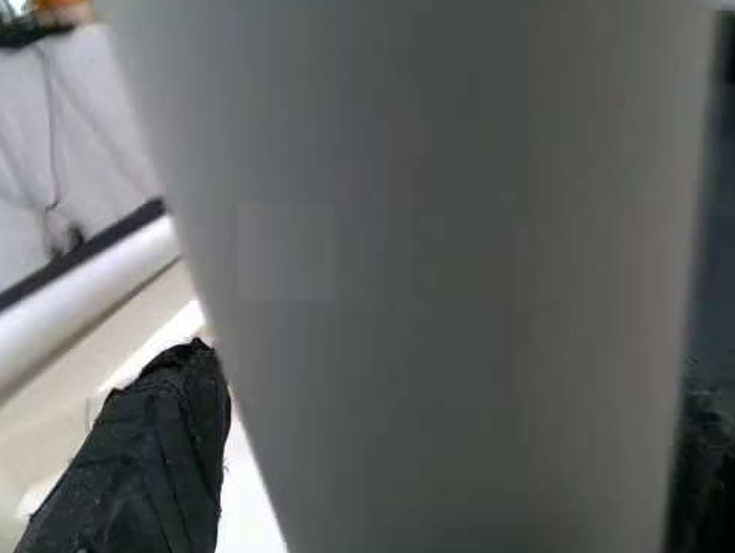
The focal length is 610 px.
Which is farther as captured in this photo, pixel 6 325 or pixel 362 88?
pixel 6 325

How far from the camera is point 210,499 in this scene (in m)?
0.083

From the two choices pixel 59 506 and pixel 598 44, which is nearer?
pixel 598 44

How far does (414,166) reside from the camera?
1.55 inches

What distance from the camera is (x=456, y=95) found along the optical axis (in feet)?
0.120

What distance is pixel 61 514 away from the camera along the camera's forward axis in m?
0.060

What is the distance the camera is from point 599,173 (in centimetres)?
4.1

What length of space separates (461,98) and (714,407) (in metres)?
0.043

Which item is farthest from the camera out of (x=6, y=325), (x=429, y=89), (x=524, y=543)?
(x=6, y=325)

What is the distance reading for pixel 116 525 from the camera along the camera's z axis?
0.199 ft

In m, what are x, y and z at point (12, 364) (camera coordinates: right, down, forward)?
(-0.213, 0.053, 0.357)

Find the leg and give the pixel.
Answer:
(439, 215)

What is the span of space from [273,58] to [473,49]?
0.042 ft

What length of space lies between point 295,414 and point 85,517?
0.024 m

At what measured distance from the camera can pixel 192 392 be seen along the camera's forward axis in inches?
3.17

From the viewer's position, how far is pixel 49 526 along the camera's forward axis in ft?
0.195

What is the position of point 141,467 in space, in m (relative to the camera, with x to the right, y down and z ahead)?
(-0.025, 0.021, 0.066)
